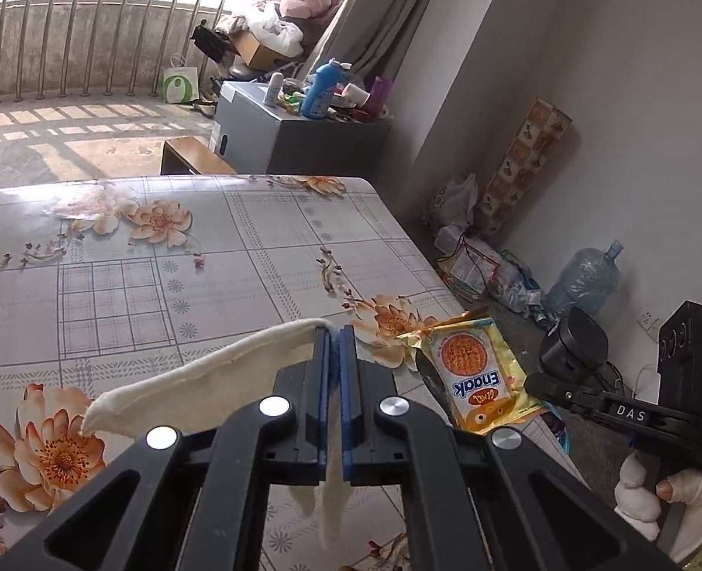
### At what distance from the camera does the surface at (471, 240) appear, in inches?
~59.3 inches

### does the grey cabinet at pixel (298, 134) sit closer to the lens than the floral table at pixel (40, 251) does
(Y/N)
N

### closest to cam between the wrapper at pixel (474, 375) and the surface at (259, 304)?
the wrapper at pixel (474, 375)

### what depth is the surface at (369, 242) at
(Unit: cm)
~47.2 centimetres

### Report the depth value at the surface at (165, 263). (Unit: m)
~0.310 metres

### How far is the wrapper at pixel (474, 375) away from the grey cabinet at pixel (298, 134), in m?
~0.931 metres

